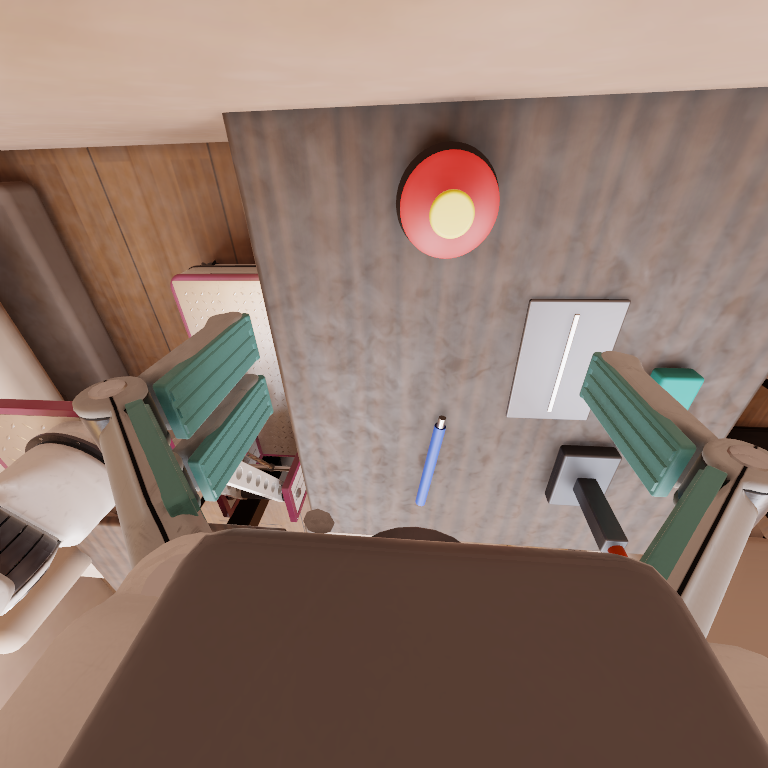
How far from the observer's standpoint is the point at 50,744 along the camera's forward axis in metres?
0.030

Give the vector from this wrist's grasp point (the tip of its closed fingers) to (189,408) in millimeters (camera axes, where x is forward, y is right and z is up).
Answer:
(-38, -65, -12)

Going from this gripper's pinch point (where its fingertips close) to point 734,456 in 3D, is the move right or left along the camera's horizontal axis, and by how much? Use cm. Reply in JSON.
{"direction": "right", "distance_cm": 6.4}

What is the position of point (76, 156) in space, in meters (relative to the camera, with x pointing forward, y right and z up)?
(1.175, -1.032, 0.764)

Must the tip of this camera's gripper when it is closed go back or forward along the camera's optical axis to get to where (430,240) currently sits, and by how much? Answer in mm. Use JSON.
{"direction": "forward", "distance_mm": 269}

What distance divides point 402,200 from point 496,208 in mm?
103

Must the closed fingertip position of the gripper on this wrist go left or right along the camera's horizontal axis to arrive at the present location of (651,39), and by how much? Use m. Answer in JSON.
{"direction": "right", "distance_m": 0.133}

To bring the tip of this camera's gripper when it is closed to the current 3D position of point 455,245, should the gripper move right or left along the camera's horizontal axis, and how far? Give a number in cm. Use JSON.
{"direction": "right", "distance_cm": 6.9}

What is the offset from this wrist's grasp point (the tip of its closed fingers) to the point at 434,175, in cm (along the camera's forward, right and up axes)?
(23.4, 4.0, 21.2)

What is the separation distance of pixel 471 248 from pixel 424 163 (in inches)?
4.03

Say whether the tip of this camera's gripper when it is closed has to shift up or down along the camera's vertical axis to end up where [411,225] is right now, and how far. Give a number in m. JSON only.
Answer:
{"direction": "up", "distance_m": 0.174}

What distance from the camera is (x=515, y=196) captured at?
17.50 inches

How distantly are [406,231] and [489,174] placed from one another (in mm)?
102

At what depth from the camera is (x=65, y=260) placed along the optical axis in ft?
4.384

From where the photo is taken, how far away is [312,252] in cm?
50.7

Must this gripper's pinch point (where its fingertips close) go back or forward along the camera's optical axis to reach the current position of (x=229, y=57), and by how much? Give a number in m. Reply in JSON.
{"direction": "forward", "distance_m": 0.066}

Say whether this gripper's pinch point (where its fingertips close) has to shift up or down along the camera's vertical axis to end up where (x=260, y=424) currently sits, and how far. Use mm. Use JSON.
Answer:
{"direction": "down", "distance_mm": 21}

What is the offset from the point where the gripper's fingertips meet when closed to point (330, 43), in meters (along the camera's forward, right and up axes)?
(0.048, -0.040, 0.169)

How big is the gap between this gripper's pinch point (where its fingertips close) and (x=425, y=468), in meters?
0.600

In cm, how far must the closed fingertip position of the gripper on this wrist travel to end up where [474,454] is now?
60.2
